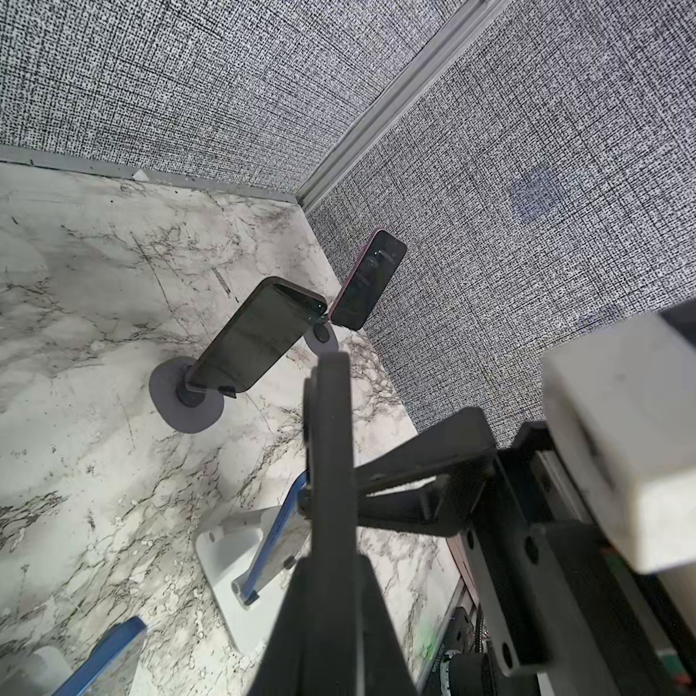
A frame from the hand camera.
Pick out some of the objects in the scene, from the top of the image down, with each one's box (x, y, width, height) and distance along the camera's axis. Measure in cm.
black smartphone: [329, 229, 78, 101]; 56.4 cm
black smartphone: [186, 277, 142, 120]; 33.7 cm
gray phone stand: [148, 356, 76, 78]; 42.1 cm

